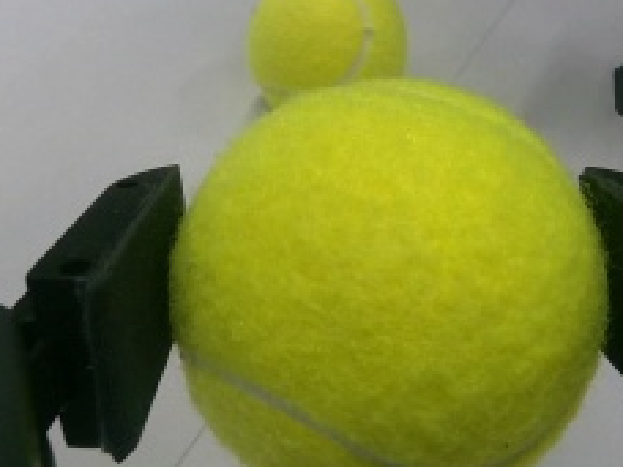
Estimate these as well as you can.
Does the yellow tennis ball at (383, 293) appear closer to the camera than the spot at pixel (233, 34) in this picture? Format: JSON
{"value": true}
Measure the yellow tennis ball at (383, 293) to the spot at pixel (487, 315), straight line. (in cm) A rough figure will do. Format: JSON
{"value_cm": 1}
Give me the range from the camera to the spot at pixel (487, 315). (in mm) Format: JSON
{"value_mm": 59}
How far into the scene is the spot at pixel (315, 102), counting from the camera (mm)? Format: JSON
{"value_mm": 71}
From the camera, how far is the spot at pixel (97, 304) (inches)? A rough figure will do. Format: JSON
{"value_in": 3}
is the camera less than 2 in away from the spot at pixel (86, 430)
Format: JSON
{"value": false}
